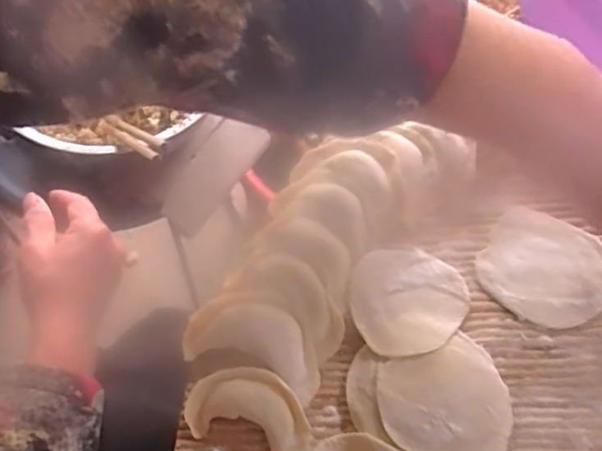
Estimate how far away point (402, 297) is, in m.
0.287
